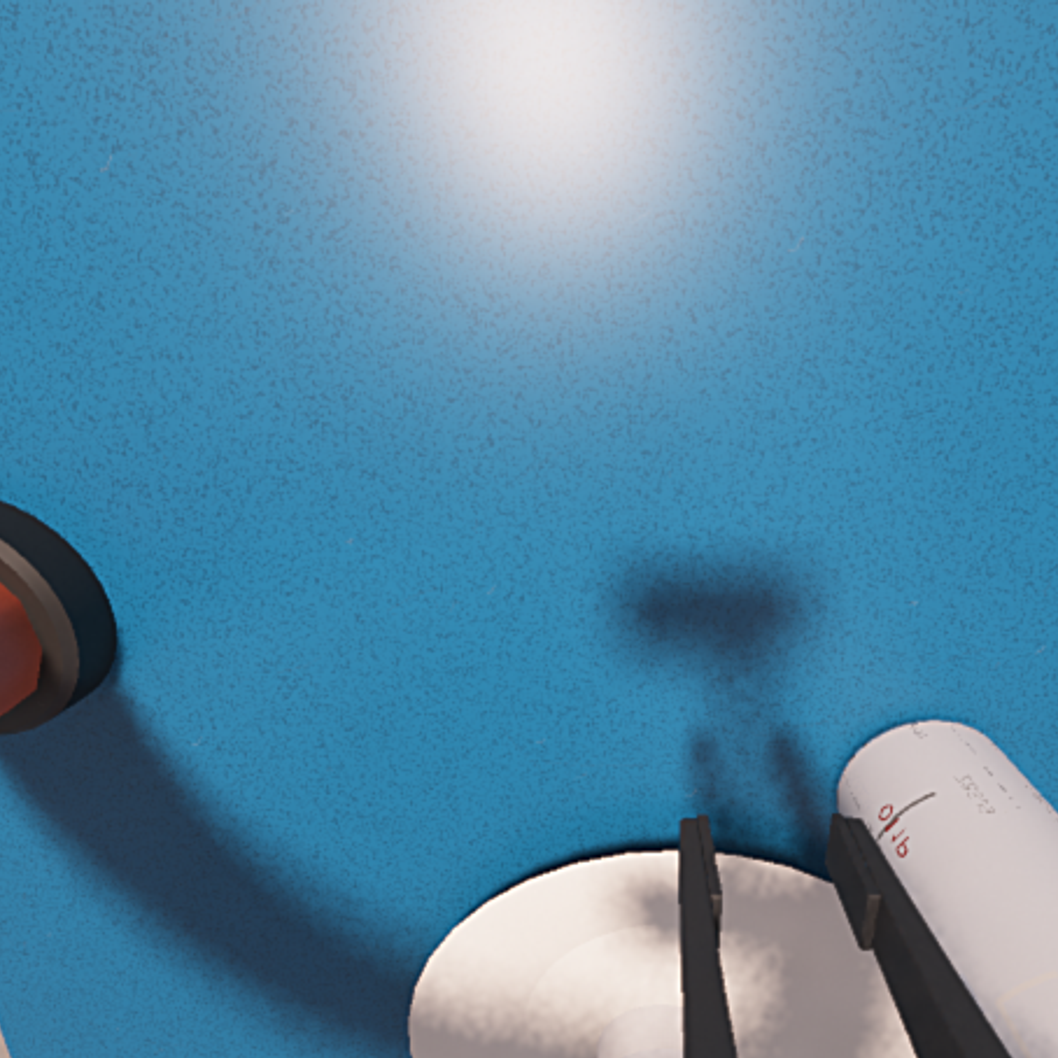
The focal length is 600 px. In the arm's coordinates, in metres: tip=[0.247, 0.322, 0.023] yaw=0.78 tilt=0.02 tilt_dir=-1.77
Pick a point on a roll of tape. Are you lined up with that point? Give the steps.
Roll of tape: at (637, 1054)
Going straight down, the gripper lands at: (711, 638)
Offset right in the picture ~ -0.027 m
Offset up in the picture ~ -0.197 m
Picture right, in the arm's axes = (cos(yaw), sin(yaw)) = (cos(0.78), sin(0.78)) = (0.711, 0.703)
Picture up, in the arm's axes = (-sin(yaw), cos(yaw)) = (-0.703, 0.711)
Move = offset right * picture right + offset up * picture up = -0.027 * (0.711, 0.703) + (-0.197) * (-0.703, 0.711) = (0.119, -0.159) m
New position = tip + move = (0.247, 0.322) + (0.119, -0.159) = (0.366, 0.163) m
Distance to move = sqrt(0.119**2 + (-0.159)**2) = 0.199 m
Lined up (within 0.02 m)? 0.199 >= 0.02, so no
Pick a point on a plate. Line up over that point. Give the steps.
Plate: at (618, 954)
Going straight down, the gripper lands at: (711, 638)
Offset right in the picture ~ -0.036 m
Offset up in the picture ~ -0.160 m
Picture right, in the arm's axes = (cos(yaw), sin(yaw)) = (cos(0.78), sin(0.78)) = (0.711, 0.703)
Picture up, in the arm's axes = (-sin(yaw), cos(yaw)) = (-0.703, 0.711)
Move = offset right * picture right + offset up * picture up = -0.036 * (0.711, 0.703) + (-0.160) * (-0.703, 0.711) = (0.087, -0.139) m
New position = tip + move = (0.247, 0.322) + (0.087, -0.139) = (0.334, 0.183) m
Distance to move = sqrt(0.087**2 + (-0.139)**2) = 0.164 m
Already lined up (within 0.02 m)? 0.164 >= 0.02, so no
